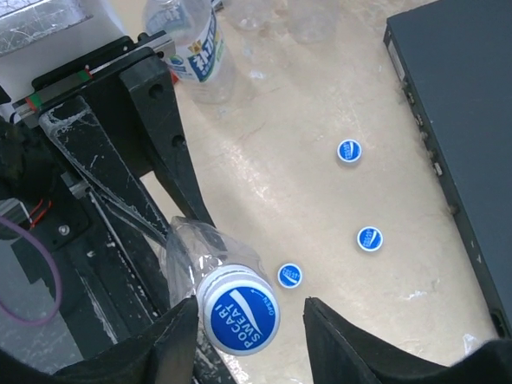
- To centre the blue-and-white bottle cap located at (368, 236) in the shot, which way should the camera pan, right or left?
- Right.
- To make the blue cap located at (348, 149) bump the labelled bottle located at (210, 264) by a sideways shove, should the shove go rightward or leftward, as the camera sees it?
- Leftward.
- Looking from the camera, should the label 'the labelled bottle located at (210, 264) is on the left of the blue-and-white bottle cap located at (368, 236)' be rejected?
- No.
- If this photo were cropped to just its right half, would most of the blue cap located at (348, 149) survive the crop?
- Yes.
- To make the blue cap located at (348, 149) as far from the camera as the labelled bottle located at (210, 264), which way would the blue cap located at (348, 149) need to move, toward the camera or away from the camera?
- Toward the camera.
